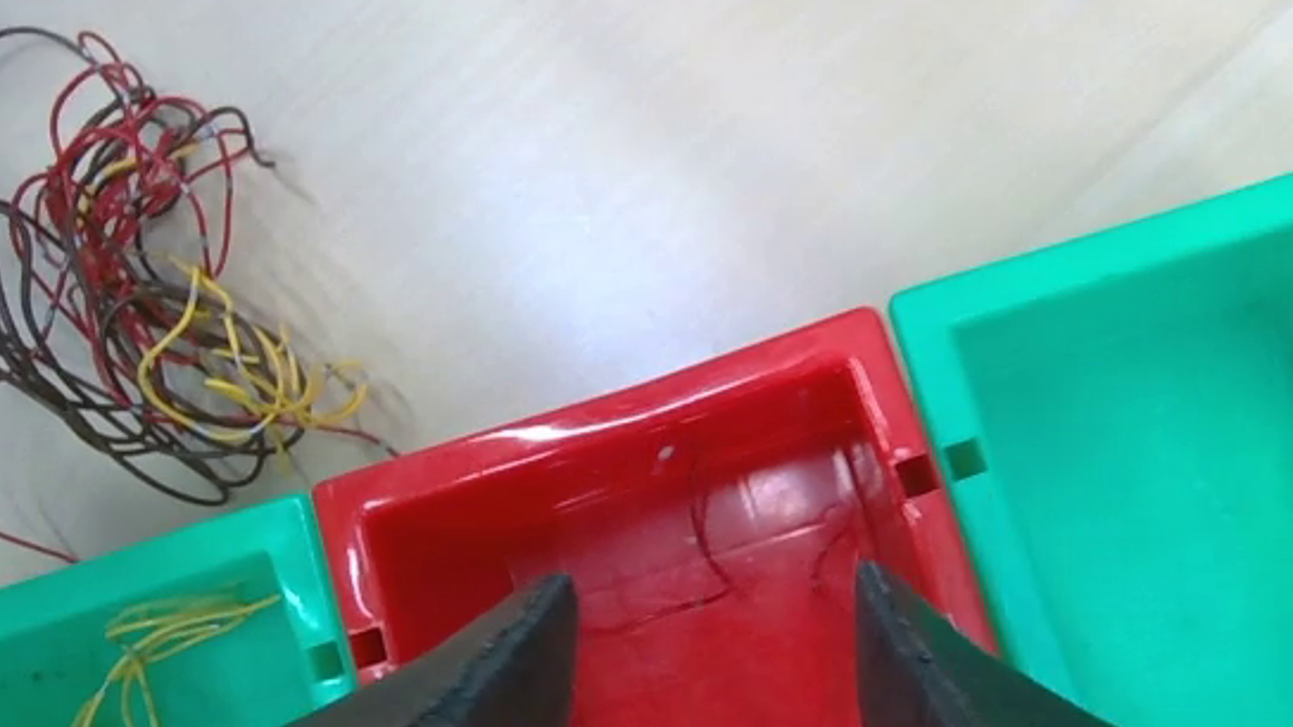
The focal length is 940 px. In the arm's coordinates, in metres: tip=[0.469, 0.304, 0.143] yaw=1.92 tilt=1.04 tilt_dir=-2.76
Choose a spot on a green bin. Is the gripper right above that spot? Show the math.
Green bin: pixel (1213, 419)
Going straight down, the gripper lands at: (753, 603)
Error right in the image ≈ 0.123 m
Error up in the image ≈ 0.047 m
Image right, in the arm's axes = (cos(yaw), sin(yaw)) = (cos(1.92), sin(1.92)) = (-0.342, 0.940)
Image up, in the arm's axes = (-sin(yaw), cos(yaw)) = (-0.940, -0.342)
Move = error right × image right + error up × image up = 0.123 × (-0.342, 0.940) + 0.047 × (-0.940, -0.342) = (-0.086, 0.100) m
New position = tip + move = (0.469, 0.304) + (-0.086, 0.100) = (0.383, 0.404) m
Distance to move = √((-0.086)² + 0.100²) = 0.132 m
Lined up (within 0.02 m)? 0.132 ≥ 0.02, so no
